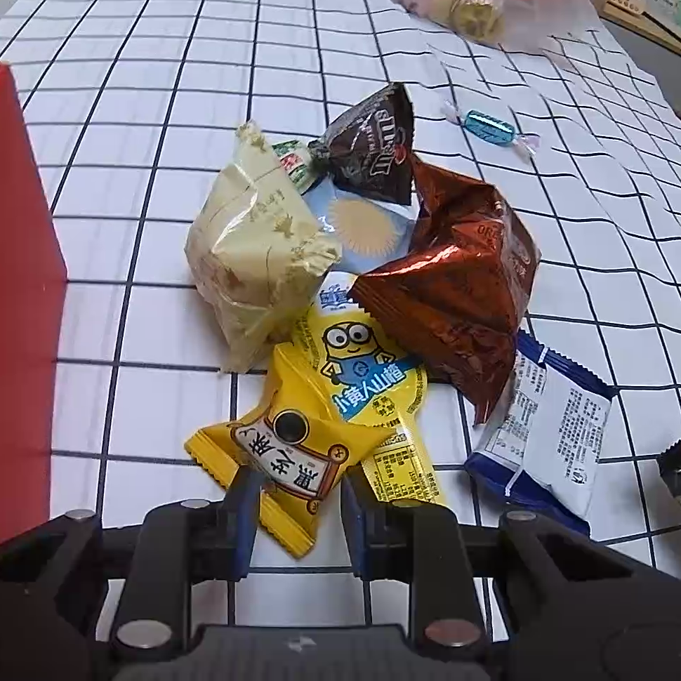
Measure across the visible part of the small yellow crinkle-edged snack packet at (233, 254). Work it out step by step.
Real size ≈ 4.8 cm
Opposite edges: (195, 281), (305, 205)
Size in the image = √((305 − 195)² + (281 − 205)²) = 134 px
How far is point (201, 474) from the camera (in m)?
0.184
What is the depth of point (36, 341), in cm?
17.0
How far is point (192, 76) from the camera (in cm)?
30.2
